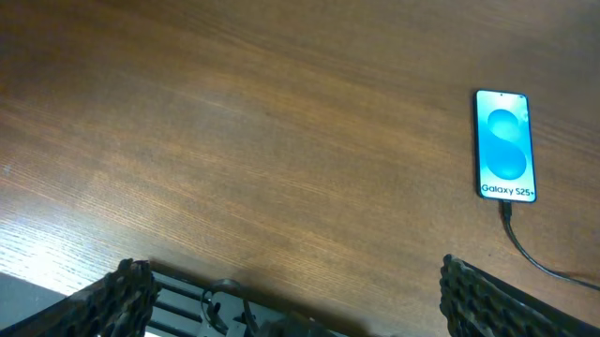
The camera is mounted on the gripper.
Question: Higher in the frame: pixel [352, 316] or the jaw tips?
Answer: The jaw tips.

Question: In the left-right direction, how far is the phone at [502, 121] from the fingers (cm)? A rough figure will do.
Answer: Right by 28 centimetres.

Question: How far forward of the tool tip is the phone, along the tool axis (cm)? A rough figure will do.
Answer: 34 centimetres.

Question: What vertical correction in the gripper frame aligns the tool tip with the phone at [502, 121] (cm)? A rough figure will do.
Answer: Down by 5 centimetres.

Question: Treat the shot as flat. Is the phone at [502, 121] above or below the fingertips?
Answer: Above.

